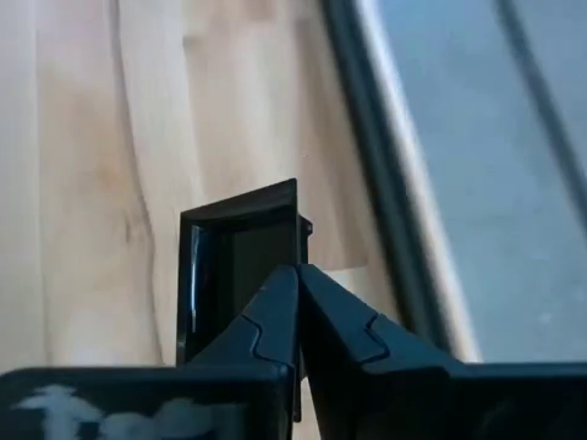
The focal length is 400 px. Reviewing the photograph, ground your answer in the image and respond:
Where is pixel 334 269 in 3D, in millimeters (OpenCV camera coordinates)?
(22, 28, 226)

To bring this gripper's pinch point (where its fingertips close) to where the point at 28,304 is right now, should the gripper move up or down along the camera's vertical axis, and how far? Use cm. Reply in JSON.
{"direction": "down", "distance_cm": 2.4}

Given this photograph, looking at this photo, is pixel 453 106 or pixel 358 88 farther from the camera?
pixel 453 106

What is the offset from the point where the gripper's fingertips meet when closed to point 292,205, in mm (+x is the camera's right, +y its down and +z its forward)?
(-4, -22, 4)

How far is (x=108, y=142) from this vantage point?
0.719 feet

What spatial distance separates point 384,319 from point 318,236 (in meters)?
0.154

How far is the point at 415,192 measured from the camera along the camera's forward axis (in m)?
0.233

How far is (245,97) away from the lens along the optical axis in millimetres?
245

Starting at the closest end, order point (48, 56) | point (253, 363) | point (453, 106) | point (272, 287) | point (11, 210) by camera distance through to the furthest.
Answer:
point (253, 363)
point (272, 287)
point (11, 210)
point (48, 56)
point (453, 106)

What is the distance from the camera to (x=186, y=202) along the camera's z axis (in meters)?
0.219

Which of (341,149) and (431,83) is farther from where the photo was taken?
(431,83)

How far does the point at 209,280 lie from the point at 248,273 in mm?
17

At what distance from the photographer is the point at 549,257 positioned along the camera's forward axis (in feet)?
3.863

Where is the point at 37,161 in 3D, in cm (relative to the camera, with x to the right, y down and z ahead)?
(-14.0, -3.2, 20.8)

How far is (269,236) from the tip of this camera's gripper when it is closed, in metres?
0.022

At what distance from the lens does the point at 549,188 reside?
4.084ft

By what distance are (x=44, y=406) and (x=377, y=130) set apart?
0.754ft

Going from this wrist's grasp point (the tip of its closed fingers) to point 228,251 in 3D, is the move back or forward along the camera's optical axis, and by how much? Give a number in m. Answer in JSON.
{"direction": "forward", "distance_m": 0.026}

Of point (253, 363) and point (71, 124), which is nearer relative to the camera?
point (253, 363)

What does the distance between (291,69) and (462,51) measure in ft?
4.258

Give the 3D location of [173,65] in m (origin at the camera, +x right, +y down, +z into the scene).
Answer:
(-0.074, -0.095, 0.241)

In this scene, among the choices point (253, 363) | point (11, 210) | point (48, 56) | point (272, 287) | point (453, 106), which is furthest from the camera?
point (453, 106)

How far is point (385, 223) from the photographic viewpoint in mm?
229

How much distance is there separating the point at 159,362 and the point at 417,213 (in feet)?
0.520

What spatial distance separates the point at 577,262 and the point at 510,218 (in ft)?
0.738

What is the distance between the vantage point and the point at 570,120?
1333mm

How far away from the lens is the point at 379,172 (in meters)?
0.234
